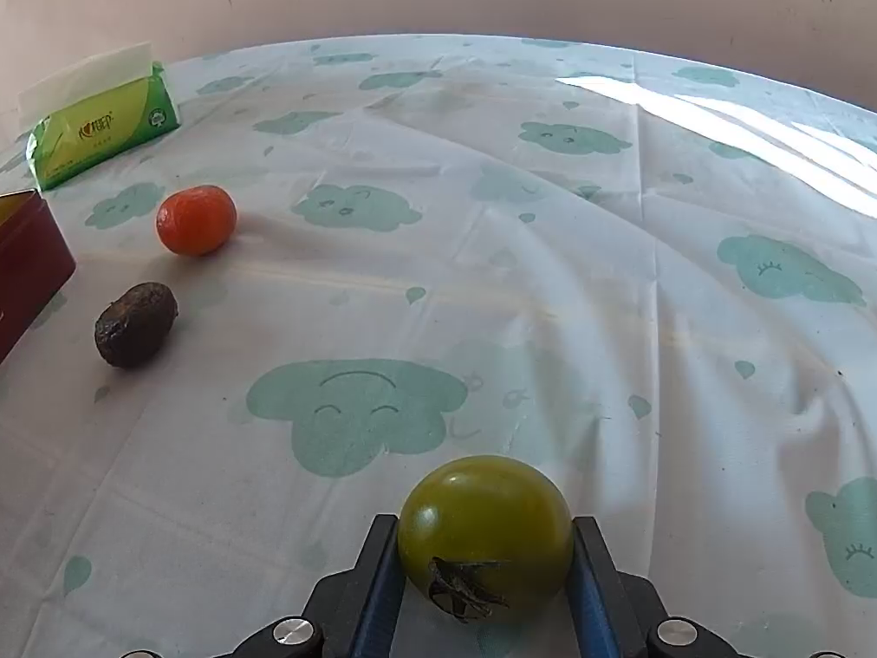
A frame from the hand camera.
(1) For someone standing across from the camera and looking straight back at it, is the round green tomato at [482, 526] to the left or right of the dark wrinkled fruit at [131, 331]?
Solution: left
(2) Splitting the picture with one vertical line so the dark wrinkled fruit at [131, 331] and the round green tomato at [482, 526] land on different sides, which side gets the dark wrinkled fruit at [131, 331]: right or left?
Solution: left
